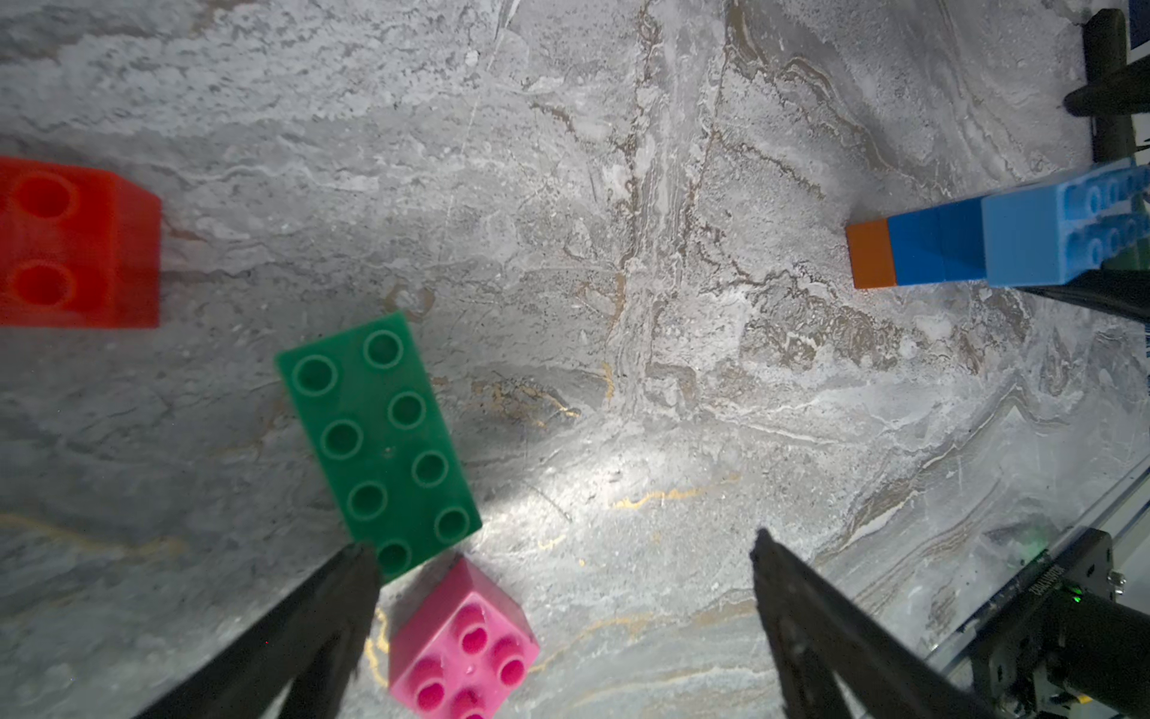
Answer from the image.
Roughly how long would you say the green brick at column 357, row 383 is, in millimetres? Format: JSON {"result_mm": 61}
